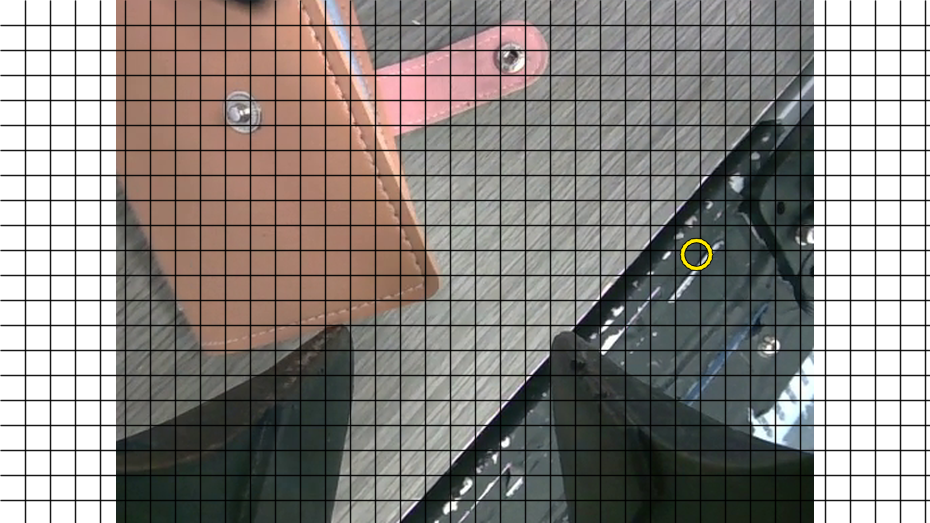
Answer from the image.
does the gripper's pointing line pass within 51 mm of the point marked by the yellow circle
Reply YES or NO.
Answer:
NO
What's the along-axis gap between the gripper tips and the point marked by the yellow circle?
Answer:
86 mm
